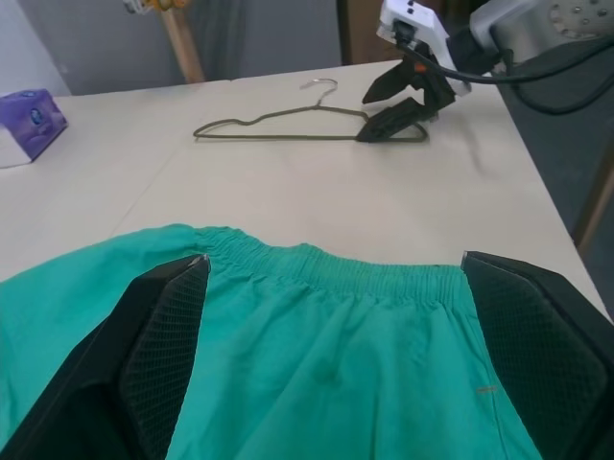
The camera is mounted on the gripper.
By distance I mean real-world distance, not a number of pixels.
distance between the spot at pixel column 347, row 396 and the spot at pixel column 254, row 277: 4.0 inches.
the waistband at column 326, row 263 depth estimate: 10.0 inches.
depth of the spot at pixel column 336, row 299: 9.3 inches.
